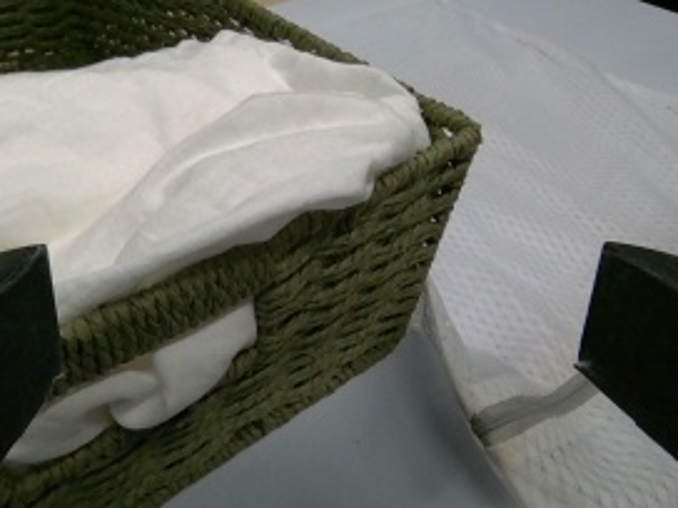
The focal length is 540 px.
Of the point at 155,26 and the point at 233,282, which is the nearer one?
the point at 233,282

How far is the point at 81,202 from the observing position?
0.519ft

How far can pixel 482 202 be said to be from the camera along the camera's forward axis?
1.137 feet

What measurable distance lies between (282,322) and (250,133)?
0.061m

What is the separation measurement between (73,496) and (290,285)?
0.302 ft

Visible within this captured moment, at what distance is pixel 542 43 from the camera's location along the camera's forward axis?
52.3cm

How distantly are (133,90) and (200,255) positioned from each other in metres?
0.090

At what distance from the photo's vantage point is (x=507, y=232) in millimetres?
329

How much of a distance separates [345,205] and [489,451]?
0.142 meters

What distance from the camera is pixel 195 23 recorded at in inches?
11.73

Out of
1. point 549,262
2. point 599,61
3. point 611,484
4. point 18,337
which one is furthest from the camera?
point 599,61

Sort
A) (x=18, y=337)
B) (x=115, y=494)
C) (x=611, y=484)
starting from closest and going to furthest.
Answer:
(x=18, y=337) < (x=115, y=494) < (x=611, y=484)

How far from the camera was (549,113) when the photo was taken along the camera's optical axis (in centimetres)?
43.3

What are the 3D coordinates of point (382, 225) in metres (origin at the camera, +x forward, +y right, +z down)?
(0.181, 0.014, -0.009)

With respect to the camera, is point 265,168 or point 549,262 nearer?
point 265,168

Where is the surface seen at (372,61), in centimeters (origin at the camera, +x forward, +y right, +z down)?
(47.7, 2.8, -16.7)

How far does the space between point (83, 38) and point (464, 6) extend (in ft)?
1.246

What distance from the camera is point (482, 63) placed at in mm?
488

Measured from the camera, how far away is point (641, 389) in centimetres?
8.4

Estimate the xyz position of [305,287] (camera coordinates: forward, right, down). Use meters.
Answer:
(0.170, -0.011, 0.011)

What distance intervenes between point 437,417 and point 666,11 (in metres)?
0.582

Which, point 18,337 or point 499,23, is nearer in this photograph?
point 18,337

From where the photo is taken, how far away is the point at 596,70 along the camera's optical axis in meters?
0.490
